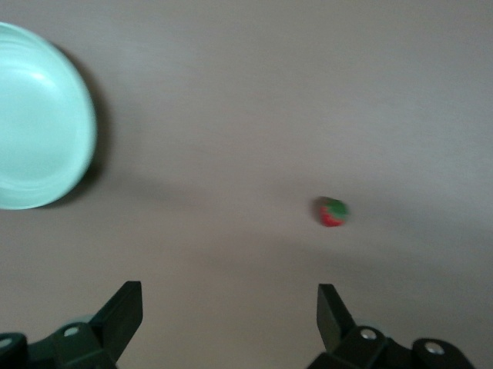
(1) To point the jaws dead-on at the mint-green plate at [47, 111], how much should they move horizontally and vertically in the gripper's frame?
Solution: 220mm left, 134mm up
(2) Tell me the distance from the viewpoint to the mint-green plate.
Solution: approx. 338mm
